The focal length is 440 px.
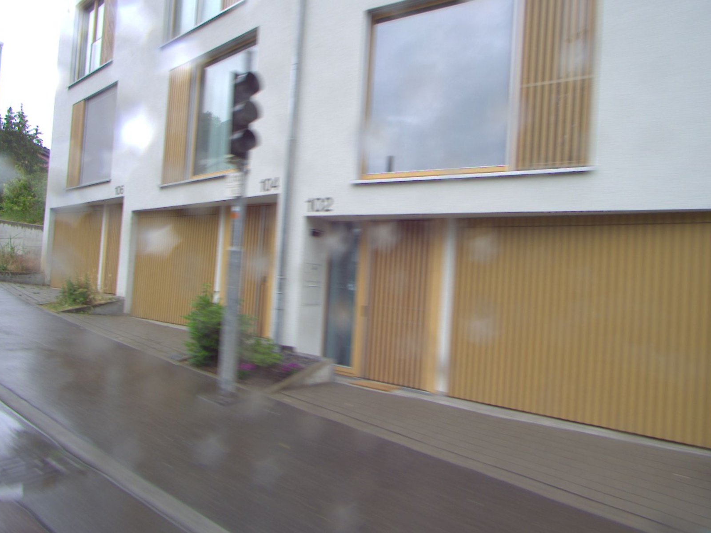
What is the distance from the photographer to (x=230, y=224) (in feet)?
27.1

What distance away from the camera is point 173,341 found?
23.9ft

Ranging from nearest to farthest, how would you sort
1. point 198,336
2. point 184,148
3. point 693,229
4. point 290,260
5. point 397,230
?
point 693,229, point 397,230, point 290,260, point 198,336, point 184,148

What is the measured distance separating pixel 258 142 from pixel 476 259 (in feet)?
9.92

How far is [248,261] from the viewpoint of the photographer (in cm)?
788

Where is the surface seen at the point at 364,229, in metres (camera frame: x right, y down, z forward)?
(0.15, -0.57, 7.09)

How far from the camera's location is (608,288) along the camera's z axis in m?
4.79

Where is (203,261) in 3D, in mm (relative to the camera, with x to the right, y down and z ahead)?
(-2952, -85, 8578)

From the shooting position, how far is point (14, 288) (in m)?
11.4

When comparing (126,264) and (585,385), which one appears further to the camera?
(126,264)

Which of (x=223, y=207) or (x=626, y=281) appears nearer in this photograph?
(x=626, y=281)

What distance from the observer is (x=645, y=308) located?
181 inches

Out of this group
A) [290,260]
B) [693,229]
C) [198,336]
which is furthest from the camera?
[198,336]

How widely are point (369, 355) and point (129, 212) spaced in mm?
7653

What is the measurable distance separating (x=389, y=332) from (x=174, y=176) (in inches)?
218

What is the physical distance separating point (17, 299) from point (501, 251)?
1041cm

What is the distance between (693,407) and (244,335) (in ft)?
16.1

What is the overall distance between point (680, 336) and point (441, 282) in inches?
104

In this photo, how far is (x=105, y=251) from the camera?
11.6 metres

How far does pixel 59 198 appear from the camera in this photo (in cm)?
1282

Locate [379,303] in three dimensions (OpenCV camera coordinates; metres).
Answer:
(0.35, 0.52, 6.35)

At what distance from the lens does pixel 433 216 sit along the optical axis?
217 inches

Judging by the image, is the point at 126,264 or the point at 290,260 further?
the point at 126,264
